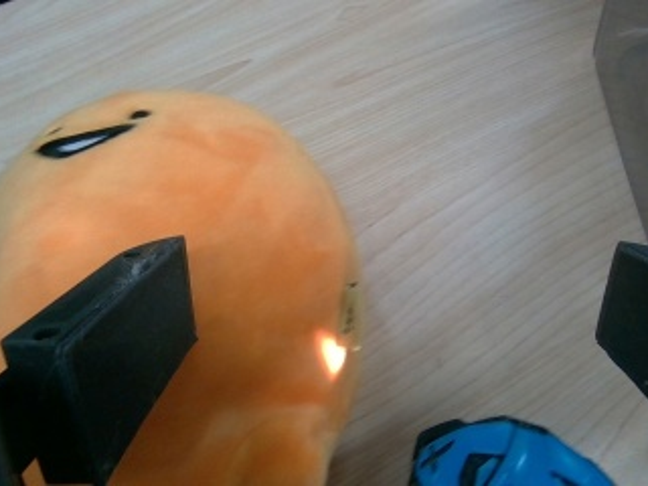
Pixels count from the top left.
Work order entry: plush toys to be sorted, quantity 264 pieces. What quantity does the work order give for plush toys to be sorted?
264 pieces
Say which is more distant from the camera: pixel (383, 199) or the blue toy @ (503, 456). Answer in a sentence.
Pixel (383, 199) is further.
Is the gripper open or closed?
Open
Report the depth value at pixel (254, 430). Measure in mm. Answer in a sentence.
The depth is 95 mm.
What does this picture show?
An orange plush toy with a smiling face and a blue and black object lie on a light wood-grain surface, with black gripper fingers at the left and right edges.
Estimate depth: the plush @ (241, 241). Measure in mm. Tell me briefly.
About 112 mm from the camera.
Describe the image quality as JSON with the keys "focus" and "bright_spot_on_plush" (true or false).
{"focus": "slightly soft", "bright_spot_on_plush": true}
